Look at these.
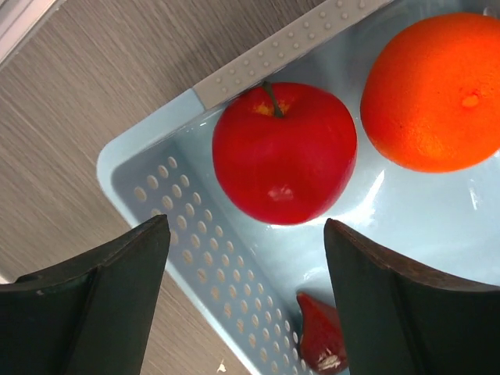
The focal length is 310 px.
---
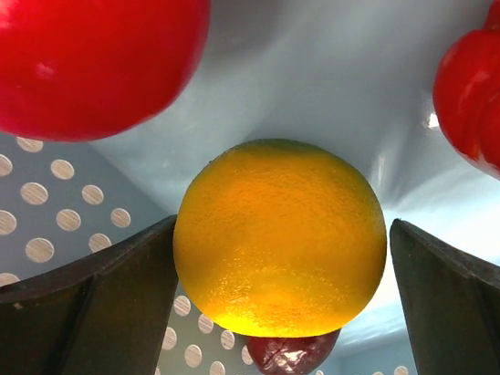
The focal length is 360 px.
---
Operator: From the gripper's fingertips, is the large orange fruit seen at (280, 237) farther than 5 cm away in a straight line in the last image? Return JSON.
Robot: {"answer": false}
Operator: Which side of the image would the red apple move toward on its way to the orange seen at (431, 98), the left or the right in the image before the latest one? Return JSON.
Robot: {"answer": "right"}
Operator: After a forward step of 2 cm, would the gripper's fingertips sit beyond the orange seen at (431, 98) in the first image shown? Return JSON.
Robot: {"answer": false}
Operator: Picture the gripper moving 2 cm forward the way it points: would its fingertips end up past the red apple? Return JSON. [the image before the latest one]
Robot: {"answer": false}
